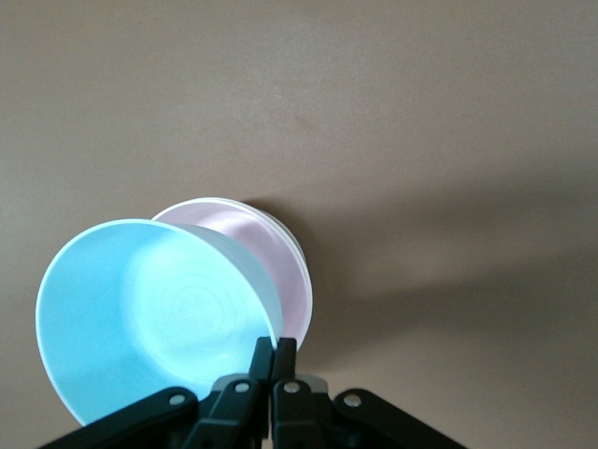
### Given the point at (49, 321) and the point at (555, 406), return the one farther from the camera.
The point at (555, 406)

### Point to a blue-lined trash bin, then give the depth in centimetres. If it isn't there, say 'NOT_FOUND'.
NOT_FOUND

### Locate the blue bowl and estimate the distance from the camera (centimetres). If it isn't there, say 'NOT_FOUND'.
(157, 320), 20.0 cm

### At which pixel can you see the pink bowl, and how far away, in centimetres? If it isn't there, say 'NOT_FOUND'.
(267, 252), 25.8 cm

